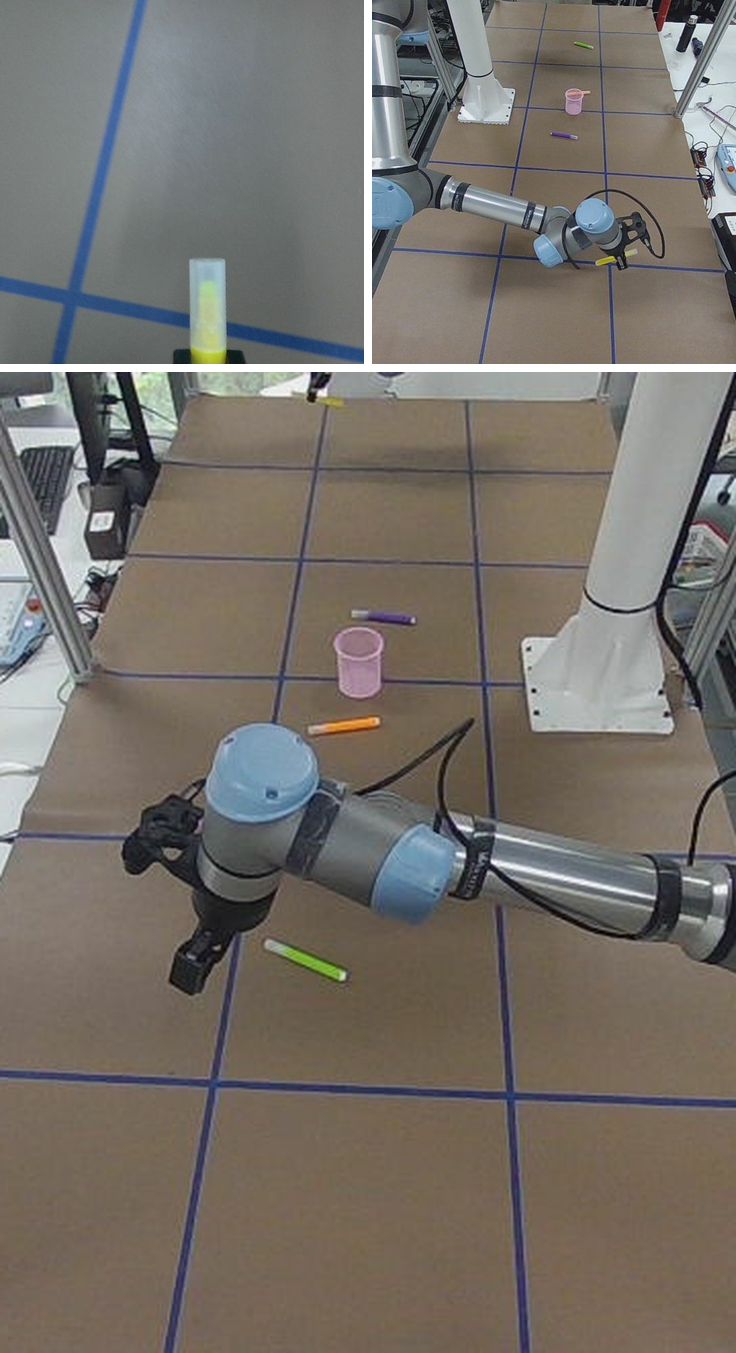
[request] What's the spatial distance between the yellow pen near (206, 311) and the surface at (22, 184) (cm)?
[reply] 21.1
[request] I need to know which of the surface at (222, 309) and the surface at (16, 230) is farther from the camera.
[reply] surface at (16, 230)
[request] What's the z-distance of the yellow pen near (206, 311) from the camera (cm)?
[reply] 15.1
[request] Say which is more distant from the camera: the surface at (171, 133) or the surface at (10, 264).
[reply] surface at (171, 133)
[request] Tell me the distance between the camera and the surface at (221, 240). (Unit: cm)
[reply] 29.4
